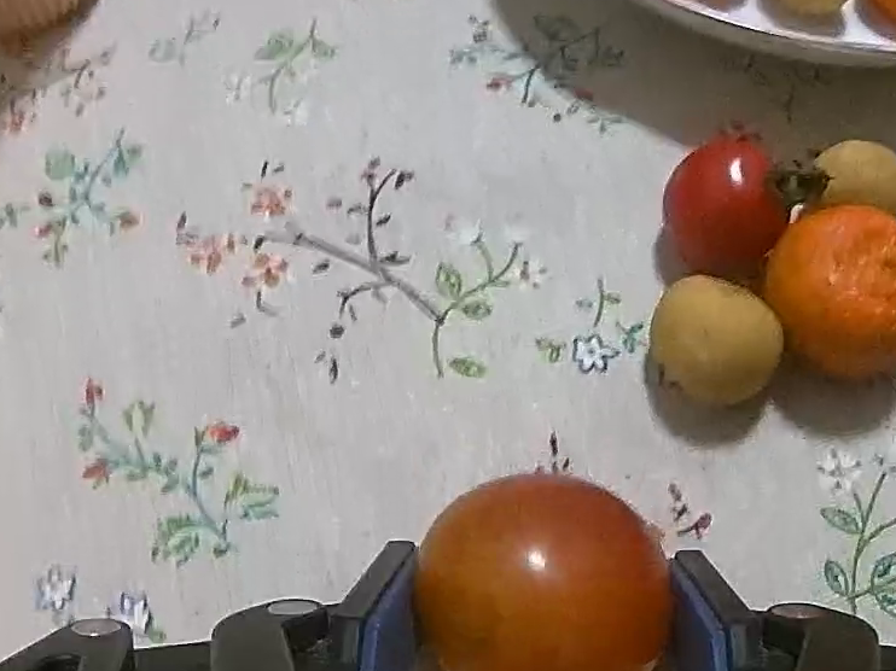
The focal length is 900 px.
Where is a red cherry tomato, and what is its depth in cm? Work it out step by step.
Pixel: (725, 214)
Edge pixels: (699, 146), (746, 271)
Size in the image = √((746 - 699)² + (271 - 146)²) = 134 px
True size ≈ 2.8 cm
Distance = focal length · true size / size in the image = 900 · 2.8 / 134 = 18.8 cm
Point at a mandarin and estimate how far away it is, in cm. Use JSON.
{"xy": [853, 291], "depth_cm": 16.8}
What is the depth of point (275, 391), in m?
0.18
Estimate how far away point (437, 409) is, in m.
0.18
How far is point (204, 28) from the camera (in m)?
0.23
